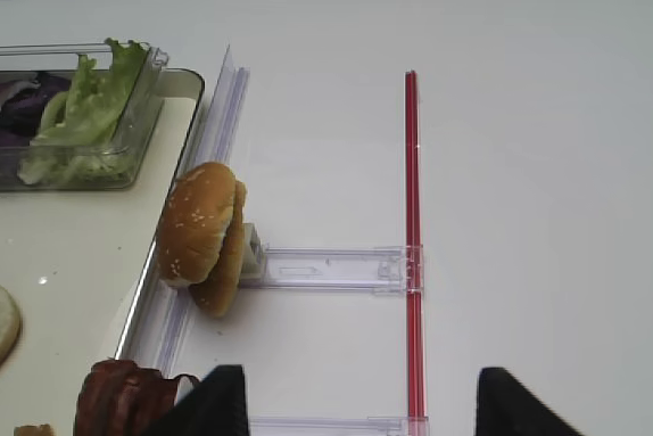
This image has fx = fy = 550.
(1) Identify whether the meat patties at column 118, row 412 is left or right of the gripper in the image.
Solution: Left, no doubt.
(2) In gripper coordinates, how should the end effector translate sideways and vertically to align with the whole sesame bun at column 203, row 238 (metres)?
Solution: Aligning the claw with the whole sesame bun at column 203, row 238 in the end effector's frame takes 0.090 m left and 0.040 m down.
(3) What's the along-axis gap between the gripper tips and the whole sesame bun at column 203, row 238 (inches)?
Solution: Around 7.7 in forward.
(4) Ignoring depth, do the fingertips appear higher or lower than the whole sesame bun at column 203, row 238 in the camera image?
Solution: The fingertips are lower in the camera image.
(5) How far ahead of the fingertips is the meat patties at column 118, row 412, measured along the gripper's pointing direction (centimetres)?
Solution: Still 12.5 cm.
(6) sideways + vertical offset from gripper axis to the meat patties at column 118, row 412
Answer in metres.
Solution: Aligning the claw with the meat patties at column 118, row 412 in the gripper frame takes 0.120 m left and 0.106 m down.
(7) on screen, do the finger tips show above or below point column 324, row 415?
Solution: In the photo, the finger tips are above point column 324, row 415.
